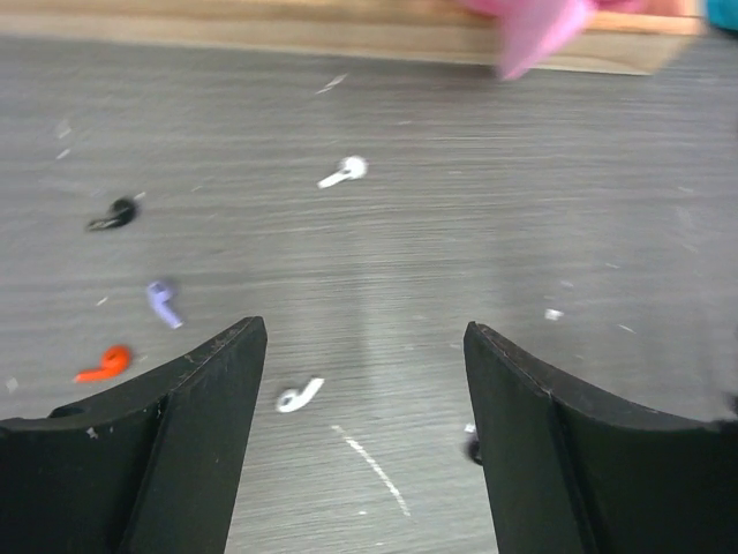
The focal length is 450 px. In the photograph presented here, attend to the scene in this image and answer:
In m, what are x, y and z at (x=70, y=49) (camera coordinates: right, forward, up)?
(-0.203, 0.305, 0.157)

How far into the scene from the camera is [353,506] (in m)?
0.295

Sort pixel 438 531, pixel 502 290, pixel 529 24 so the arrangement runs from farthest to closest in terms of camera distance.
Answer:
pixel 502 290, pixel 438 531, pixel 529 24

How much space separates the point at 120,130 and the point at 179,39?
77 mm

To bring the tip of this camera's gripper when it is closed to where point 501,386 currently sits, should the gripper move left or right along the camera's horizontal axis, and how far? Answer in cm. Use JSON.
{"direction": "right", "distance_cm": 3.4}

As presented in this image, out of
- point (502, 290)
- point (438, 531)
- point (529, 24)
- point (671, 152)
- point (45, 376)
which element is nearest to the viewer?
point (529, 24)

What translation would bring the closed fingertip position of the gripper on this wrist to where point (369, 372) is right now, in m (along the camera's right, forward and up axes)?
(0.003, 0.160, -0.047)

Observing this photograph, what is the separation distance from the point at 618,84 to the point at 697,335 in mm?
220

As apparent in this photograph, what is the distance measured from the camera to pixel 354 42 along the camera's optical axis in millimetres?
326

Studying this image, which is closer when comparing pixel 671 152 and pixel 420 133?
pixel 420 133

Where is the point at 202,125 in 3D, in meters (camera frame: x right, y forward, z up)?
(-0.116, 0.314, 0.107)

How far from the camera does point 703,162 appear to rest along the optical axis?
0.389 metres

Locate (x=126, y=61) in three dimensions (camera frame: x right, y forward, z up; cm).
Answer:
(-16.8, 31.0, 15.1)

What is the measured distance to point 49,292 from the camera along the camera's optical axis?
11.04 inches

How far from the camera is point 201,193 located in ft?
1.006

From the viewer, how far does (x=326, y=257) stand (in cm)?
31.6

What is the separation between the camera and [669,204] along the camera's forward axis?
376 mm

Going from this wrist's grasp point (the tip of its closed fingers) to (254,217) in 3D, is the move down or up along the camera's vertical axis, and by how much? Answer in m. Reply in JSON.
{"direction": "up", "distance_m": 0.059}

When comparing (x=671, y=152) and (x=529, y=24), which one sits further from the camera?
(x=671, y=152)

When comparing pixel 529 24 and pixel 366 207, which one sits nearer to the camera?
pixel 529 24

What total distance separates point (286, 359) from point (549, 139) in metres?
0.268

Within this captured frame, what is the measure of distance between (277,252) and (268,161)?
0.066 metres

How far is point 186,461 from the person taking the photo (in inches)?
3.42

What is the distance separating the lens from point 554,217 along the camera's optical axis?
354mm

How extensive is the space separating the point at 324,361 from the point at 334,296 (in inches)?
1.78

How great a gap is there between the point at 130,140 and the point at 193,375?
0.268 meters

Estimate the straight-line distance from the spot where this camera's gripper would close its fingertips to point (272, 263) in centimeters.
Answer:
17.4
